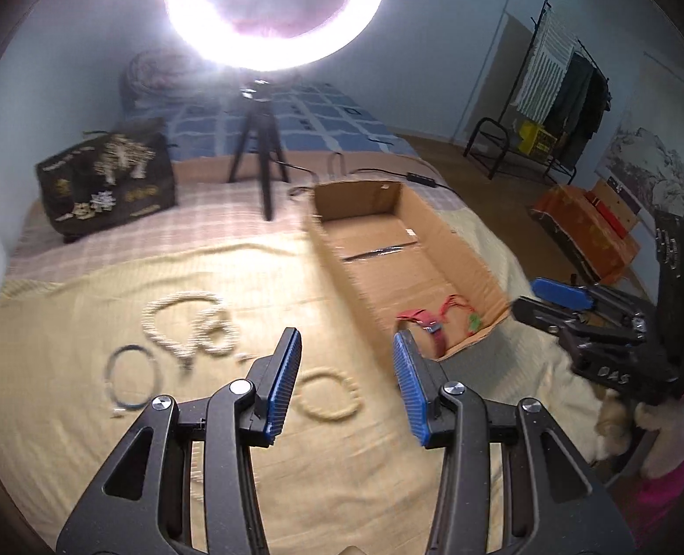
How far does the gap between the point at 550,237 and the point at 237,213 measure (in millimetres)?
1721

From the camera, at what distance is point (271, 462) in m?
0.19

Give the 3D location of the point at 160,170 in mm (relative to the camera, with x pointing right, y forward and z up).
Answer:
(-265, 307, 153)

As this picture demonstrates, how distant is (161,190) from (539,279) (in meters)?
0.48

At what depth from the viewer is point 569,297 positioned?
0.16m

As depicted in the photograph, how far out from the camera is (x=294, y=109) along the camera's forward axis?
0.80 metres

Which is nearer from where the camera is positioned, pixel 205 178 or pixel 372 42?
pixel 205 178

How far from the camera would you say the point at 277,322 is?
0.914 feet

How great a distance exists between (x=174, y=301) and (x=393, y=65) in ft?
5.90

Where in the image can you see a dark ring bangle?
[129,380]

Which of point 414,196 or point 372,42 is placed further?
point 372,42

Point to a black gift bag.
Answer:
(108, 179)

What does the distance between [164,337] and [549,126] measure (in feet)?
8.39

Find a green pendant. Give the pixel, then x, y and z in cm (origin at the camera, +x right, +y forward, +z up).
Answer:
[474, 325], at (16.7, 31.2, -6.2)

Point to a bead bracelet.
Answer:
(328, 396)

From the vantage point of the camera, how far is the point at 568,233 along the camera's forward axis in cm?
117.6

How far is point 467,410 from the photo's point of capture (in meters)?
0.07

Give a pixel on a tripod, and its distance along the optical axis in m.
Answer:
[261,162], 0.348 m

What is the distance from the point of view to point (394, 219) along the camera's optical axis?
1.392ft

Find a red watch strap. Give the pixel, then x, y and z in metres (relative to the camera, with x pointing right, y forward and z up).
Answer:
[426,328], at (0.075, 0.232, -0.046)

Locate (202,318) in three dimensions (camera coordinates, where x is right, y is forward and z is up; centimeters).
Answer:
(-14.9, 26.2, -4.5)

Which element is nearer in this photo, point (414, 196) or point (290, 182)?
point (414, 196)

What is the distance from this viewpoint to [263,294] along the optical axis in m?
0.30
